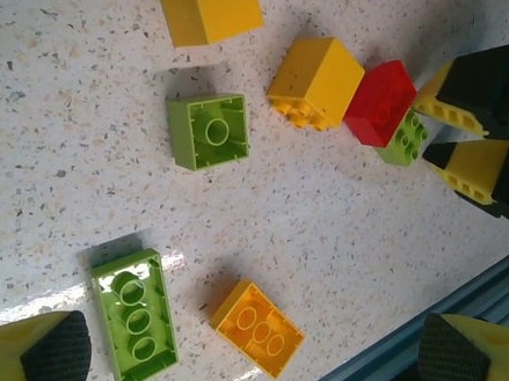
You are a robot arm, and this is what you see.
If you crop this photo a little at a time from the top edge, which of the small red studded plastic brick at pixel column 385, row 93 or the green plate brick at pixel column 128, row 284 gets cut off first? The small red studded plastic brick.
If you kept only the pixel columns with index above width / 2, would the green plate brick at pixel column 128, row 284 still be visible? No.
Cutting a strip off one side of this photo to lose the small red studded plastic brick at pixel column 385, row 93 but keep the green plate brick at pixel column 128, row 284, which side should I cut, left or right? Right.
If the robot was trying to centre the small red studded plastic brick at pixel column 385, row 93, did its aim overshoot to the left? Yes.
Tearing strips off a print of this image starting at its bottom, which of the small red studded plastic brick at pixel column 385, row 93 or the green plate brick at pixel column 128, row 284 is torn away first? The green plate brick.
